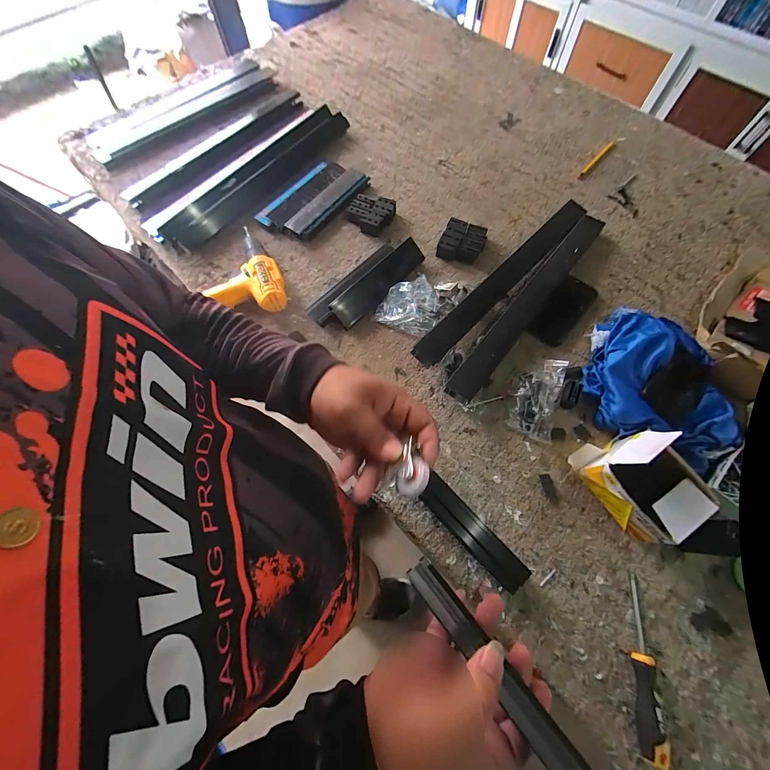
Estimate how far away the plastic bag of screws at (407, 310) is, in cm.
65.6
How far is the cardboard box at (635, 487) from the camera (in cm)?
48.6
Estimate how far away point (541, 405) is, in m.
0.562
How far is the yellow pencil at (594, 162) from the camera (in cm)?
83.0
